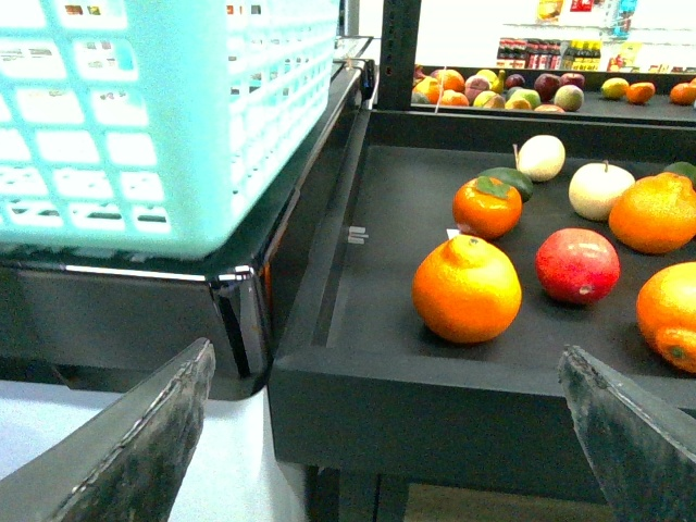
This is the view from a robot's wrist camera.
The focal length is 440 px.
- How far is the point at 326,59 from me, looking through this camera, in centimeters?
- Estimated at 41 centimeters.
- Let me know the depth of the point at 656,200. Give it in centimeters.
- Depth: 52 centimeters.
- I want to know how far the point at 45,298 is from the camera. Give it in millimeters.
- The depth is 192 millimeters.
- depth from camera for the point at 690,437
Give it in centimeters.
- The depth is 7 centimeters.
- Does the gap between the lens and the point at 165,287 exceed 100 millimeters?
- Yes.
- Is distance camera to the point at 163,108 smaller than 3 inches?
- No.
